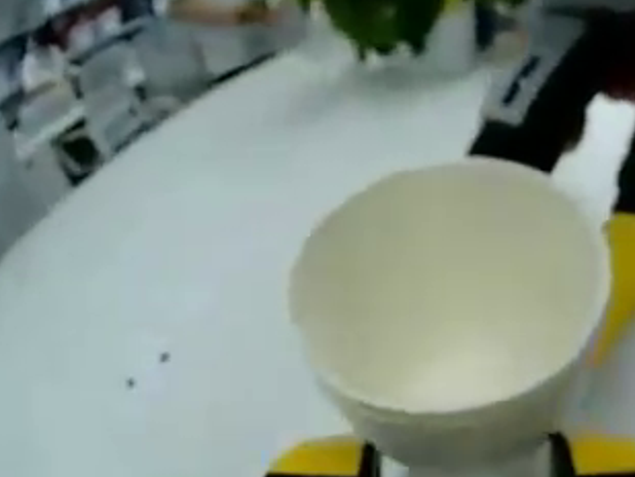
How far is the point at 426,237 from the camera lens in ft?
0.374

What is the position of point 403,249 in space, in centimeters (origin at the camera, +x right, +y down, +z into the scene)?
(2.3, 0.3, 11.3)

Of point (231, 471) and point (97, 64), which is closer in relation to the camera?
point (231, 471)

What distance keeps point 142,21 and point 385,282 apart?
4241 millimetres

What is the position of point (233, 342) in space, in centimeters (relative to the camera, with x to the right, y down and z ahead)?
(-5.9, 6.7, 28.5)

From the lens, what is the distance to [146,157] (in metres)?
0.747

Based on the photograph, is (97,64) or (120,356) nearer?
(120,356)

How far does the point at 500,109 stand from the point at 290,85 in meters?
0.723

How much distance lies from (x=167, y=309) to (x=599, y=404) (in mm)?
310

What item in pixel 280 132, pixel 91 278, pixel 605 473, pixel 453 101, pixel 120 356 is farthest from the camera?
pixel 280 132

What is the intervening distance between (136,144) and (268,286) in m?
0.694

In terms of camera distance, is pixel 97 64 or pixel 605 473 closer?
pixel 605 473

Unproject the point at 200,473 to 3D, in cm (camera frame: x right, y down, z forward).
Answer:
(-7.2, 12.3, 20.9)

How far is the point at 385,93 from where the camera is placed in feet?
1.999

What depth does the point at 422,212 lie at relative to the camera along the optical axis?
4.57 inches

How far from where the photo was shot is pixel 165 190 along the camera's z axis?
567 mm

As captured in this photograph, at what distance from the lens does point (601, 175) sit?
298 millimetres

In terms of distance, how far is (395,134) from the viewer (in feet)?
1.544

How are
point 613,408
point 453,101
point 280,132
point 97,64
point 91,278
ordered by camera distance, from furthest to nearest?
point 97,64, point 280,132, point 453,101, point 91,278, point 613,408

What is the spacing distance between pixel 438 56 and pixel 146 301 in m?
0.510

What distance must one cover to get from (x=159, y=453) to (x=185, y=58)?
2.771m

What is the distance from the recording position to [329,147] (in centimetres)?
49.9

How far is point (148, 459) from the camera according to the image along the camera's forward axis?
22.7 centimetres
